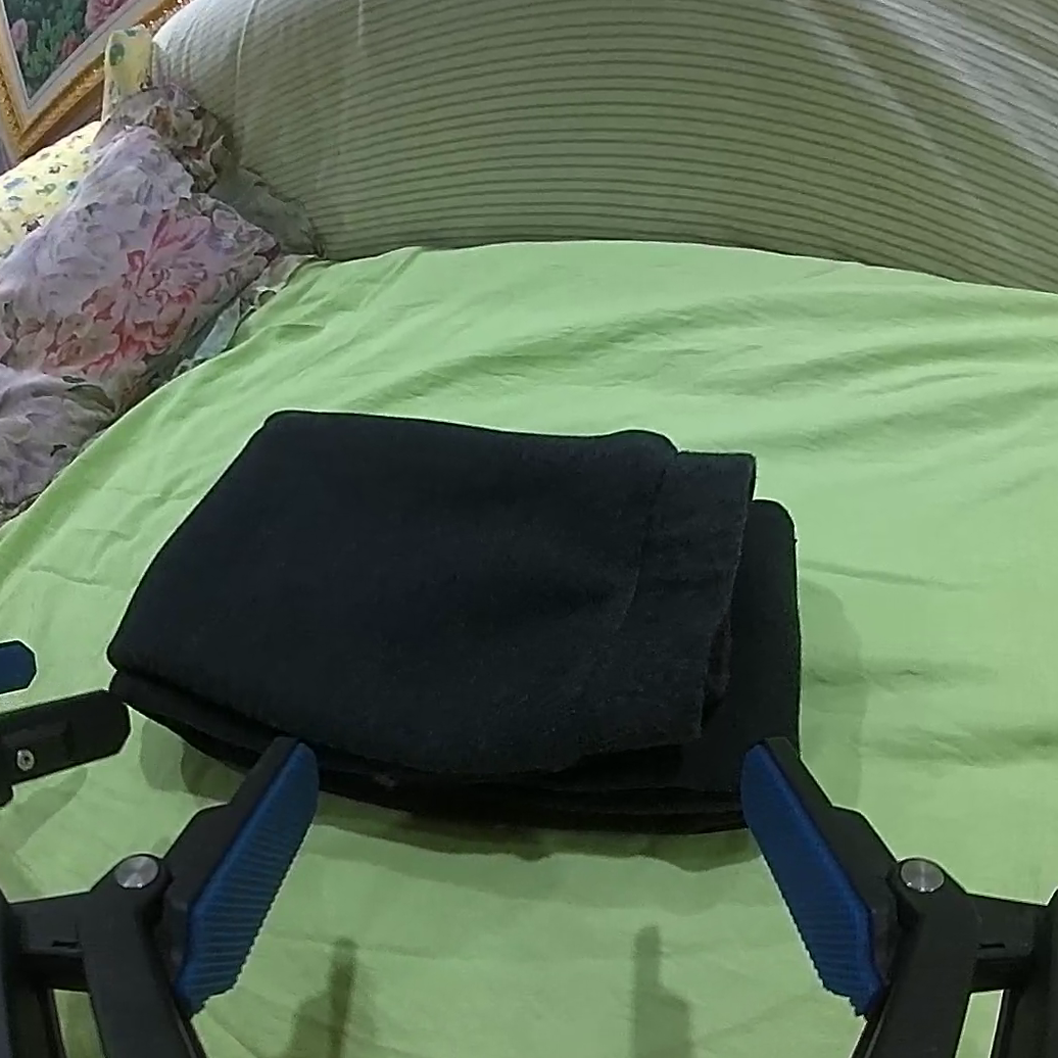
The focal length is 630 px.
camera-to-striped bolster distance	348 mm.
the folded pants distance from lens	210 mm.
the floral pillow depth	477 mm.
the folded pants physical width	152 mm.
